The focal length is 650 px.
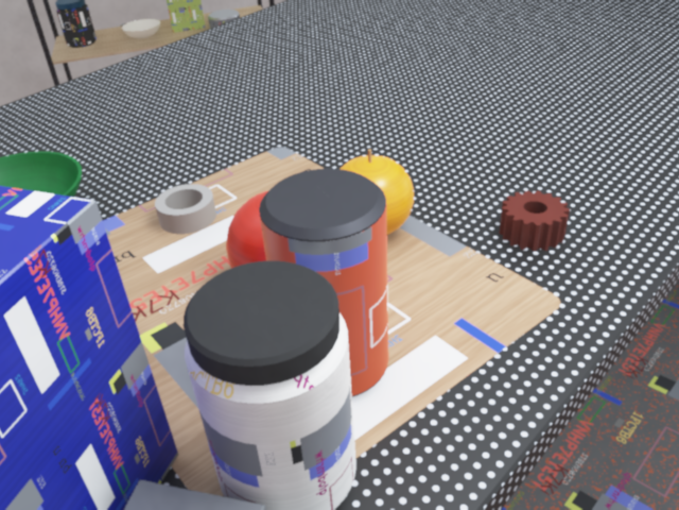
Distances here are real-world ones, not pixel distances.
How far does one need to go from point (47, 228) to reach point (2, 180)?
41.1cm

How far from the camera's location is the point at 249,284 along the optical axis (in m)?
0.287

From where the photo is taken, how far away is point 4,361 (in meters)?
0.224

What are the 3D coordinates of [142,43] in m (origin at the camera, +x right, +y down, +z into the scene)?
(-0.520, -0.559, 1.694)

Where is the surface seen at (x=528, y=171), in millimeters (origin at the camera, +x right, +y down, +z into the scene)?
(166, -73, 581)

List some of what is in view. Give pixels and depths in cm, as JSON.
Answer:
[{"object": "gear", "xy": [534, 220], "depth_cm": 47.9}, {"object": "jar", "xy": [274, 385], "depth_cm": 26.0}, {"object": "can", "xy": [341, 249], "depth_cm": 31.5}]

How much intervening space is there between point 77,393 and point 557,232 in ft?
1.155

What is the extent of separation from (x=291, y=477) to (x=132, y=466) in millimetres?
83

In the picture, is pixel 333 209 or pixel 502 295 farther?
pixel 502 295

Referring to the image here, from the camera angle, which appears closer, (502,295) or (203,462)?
(203,462)

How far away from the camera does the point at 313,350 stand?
10.14 inches

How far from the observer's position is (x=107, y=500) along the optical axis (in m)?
0.298

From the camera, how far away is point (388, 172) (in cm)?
48.0

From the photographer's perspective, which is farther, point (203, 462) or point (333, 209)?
point (203, 462)

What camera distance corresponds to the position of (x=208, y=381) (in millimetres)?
266

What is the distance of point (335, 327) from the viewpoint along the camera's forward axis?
0.270m

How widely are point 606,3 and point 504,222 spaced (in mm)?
609

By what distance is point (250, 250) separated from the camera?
0.416m
